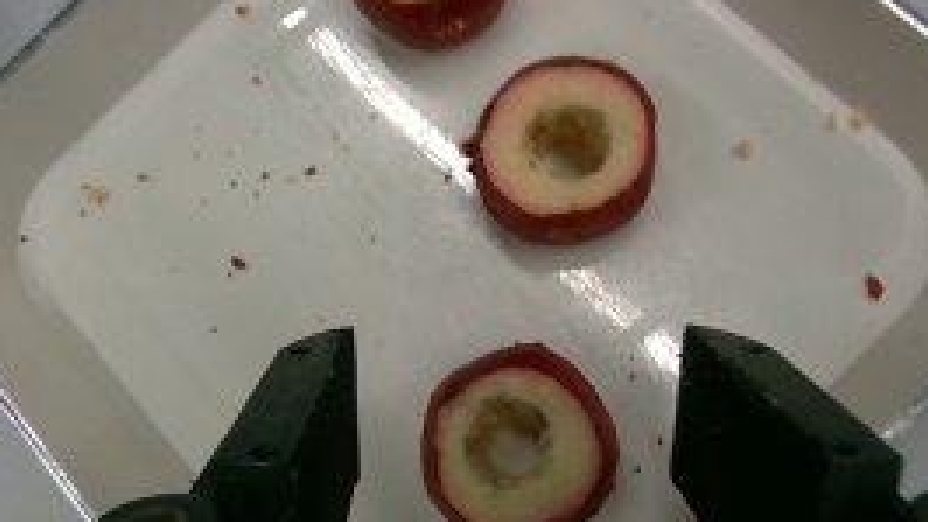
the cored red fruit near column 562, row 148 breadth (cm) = 2.8
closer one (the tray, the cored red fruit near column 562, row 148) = cored red fruit
